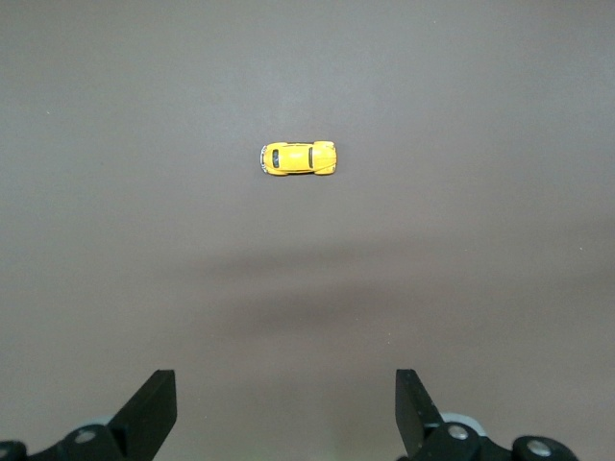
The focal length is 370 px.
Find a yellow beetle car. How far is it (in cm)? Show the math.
Position in the image: (282, 158)
Edge pixels: (260, 158), (336, 158)
Apparent size = 336 - 260 = 76 px
True size ~ 11.0 cm
Depth = focal length * true size / apparent size = 370 * 11.0 / 76 = 53.6 cm
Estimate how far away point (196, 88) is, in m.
0.533
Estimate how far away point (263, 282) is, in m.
0.591
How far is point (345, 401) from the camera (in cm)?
63.5
